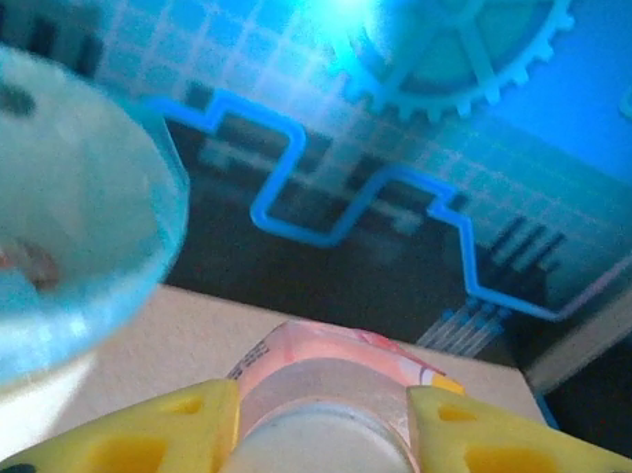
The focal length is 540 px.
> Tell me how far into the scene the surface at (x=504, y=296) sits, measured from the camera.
868mm
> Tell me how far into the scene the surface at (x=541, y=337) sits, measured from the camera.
965mm
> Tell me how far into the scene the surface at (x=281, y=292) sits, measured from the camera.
771mm
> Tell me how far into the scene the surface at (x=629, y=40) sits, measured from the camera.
589mm
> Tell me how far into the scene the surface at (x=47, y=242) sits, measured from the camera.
458mm
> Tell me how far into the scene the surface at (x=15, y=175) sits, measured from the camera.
440mm
